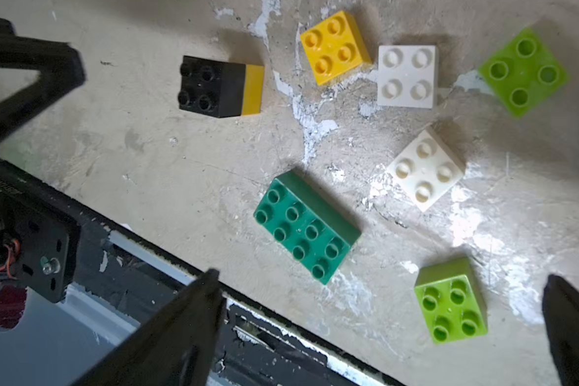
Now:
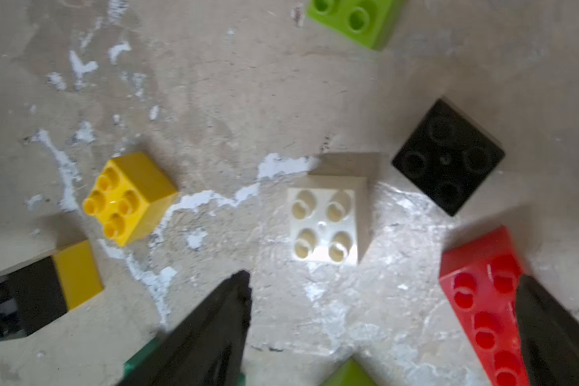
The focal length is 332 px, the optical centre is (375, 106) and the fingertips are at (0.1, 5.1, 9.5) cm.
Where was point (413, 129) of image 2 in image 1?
out of view
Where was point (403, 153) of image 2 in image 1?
out of view
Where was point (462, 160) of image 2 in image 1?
out of view
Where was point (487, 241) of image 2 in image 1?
out of view
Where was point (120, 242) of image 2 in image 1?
[316, 81]
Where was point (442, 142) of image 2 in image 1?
out of view
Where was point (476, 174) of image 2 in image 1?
out of view
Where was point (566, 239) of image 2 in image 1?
out of view
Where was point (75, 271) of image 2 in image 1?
[252, 87]
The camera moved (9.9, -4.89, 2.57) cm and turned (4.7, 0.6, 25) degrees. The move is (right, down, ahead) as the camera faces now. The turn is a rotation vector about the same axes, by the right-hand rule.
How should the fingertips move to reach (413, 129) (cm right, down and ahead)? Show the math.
In image 1: out of view, so can't triangulate
Depth ≈ 13.0 cm
Right of the camera = (x - centre x) * depth / focal length = (413 - 375) * 13.0 / 332 = 1.5 cm
Down from the camera = (y - centre y) * depth / focal length = (129 - 106) * 13.0 / 332 = 0.9 cm
From the fingertips = (right, down, depth) - fingertips = (1.5, 0.9, 13.0) - (0.1, 5.1, 9.5) = (1.4, -4.2, 3.5) cm
Between the fingers? no
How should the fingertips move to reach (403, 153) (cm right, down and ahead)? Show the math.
In image 1: out of view, so can't triangulate
Depth ≈ 13.2 cm
Right of the camera ≈ 1.1 cm
Down from the camera ≈ 1.7 cm
From the fingertips = (right, down, depth) - fingertips = (1.1, 1.7, 13.2) - (0.1, 5.1, 9.5) = (1.0, -3.4, 3.7) cm
Between the fingers? no
